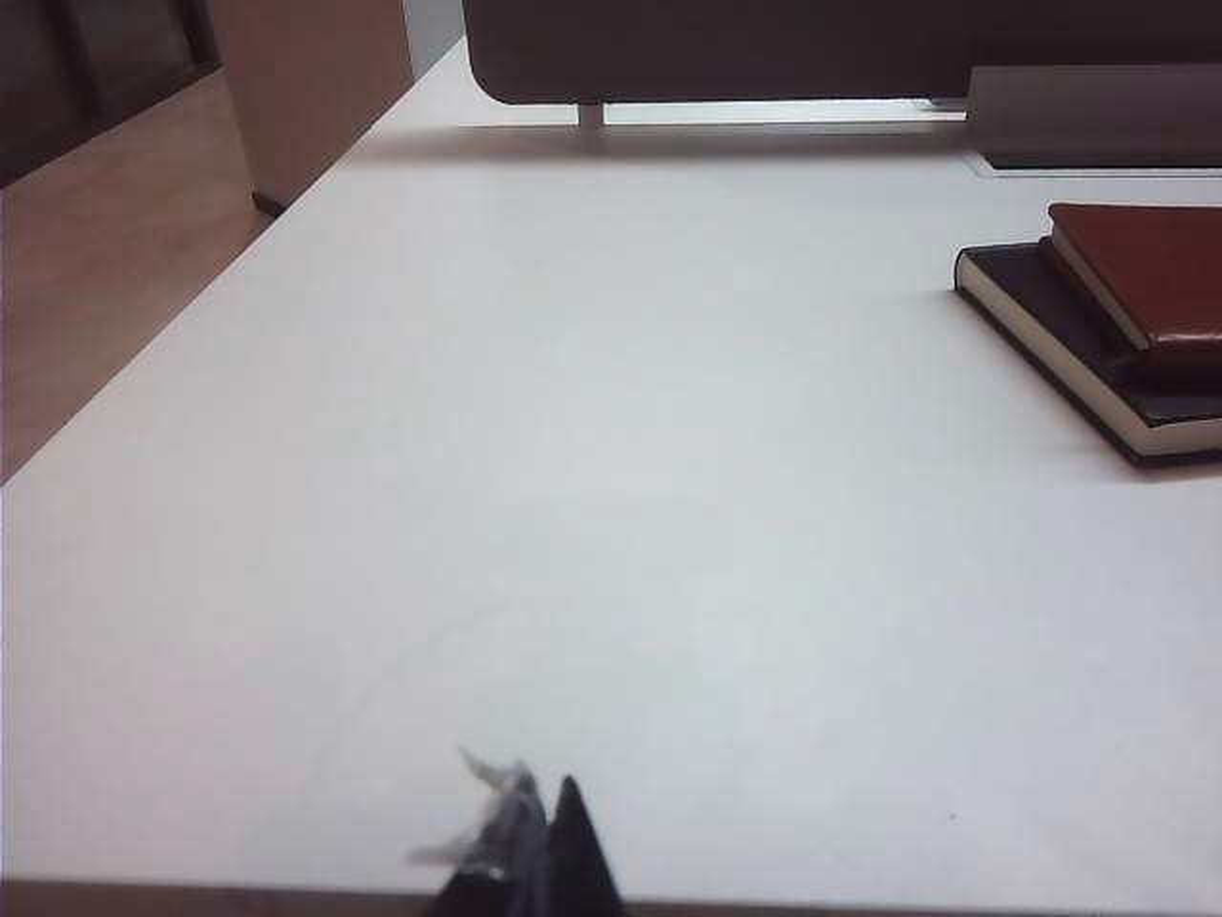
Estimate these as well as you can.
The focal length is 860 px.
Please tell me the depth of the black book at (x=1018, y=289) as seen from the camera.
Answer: Its depth is about 0.436 meters.
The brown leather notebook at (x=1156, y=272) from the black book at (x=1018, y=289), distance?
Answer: My estimate is 0.060 meters.
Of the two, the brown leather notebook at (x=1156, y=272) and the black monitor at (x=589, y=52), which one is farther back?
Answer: That's the black monitor.
